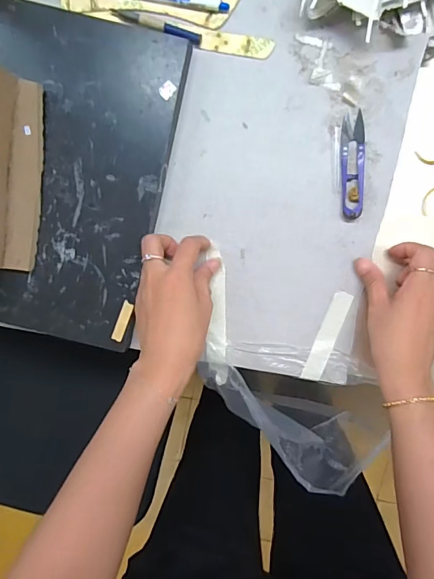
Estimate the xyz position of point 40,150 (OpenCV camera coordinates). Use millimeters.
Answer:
(-164, -130, 405)

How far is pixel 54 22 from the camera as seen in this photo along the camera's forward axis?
39.7cm

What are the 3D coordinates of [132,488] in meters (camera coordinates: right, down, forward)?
(-0.067, 0.158, 0.339)

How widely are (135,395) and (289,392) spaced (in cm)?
80.9

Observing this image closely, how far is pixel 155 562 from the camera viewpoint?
0.51m

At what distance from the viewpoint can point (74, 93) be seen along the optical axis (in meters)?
0.41

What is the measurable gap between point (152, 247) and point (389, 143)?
0.806 ft

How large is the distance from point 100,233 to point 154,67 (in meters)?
0.16

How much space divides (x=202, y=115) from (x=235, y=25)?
87 millimetres

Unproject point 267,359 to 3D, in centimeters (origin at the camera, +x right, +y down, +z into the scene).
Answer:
(5.4, 7.4, 44.5)

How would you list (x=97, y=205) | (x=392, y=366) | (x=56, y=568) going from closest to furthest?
(x=56, y=568), (x=392, y=366), (x=97, y=205)

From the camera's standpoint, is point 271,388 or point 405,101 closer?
point 405,101

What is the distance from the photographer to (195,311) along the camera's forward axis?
380 mm

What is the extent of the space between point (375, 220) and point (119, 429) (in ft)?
1.01

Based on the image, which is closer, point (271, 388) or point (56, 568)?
point (56, 568)

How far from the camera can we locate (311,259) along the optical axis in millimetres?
431

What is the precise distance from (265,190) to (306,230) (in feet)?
0.19

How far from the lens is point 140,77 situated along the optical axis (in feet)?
1.31

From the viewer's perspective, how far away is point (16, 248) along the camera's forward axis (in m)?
0.41

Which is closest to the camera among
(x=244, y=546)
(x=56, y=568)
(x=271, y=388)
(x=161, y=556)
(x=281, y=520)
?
(x=56, y=568)

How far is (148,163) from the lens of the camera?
1.338 ft

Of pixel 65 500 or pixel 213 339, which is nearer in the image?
pixel 65 500

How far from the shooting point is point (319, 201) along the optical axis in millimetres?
421
